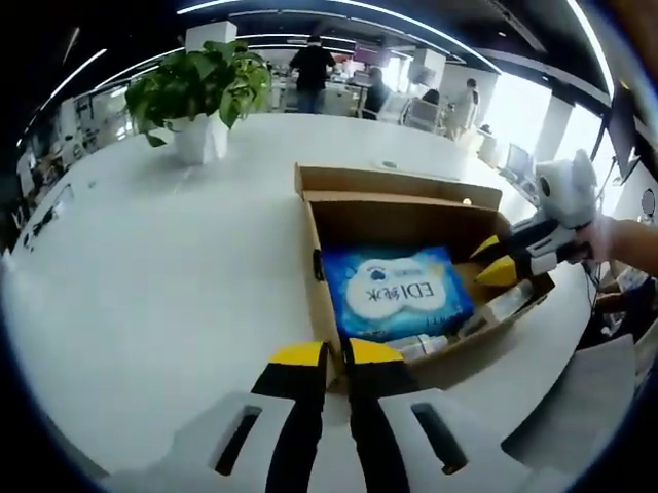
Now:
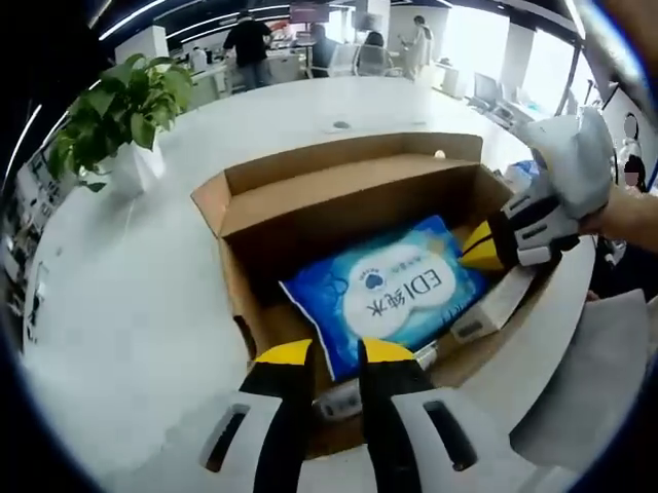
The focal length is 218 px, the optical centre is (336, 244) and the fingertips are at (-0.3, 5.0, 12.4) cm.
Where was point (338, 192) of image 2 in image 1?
[386, 200]
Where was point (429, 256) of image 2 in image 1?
[428, 273]
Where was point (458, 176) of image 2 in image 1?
[476, 217]
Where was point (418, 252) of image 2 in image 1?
[420, 267]
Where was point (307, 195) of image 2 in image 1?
[362, 197]
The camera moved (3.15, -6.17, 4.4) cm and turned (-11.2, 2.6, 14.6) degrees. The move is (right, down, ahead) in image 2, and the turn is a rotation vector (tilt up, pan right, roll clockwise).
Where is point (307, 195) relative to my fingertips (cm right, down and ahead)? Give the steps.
In image 1: (362, 197)
Lens distortion: small
Corrected for the turn = (362, 197) rotated by (11.2, -2.6, -14.6) degrees = (334, 146)
Disparity in y = 146 - 195 = -49 px
Pixels from centre = 146 - 244 = -98 px
Depth = (focal length * move down - pixels from centre * move ahead) / disparity = (218 * (-6.17) - (-98) * 4.4) / (-49) = (-1345.06 - (-431.2)) / (-49) = -913.86 / (-49) = 18.7 cm
Right of the camera = (x - centre x) * depth / focal length = (307 - 336) * 18.7 / 218 = -2.5 cm
Down from the camera = (y - centre y) * depth / focal length = (195 - 244) * 18.7 / 218 = -4.2 cm
From the fingertips = (right, down, depth) - fingertips = (-2.5, -4.2, 18.7) - (-0.3, 5.0, 12.4) = (-2.2, -9.2, 6.3) cm
Between the fingers? no
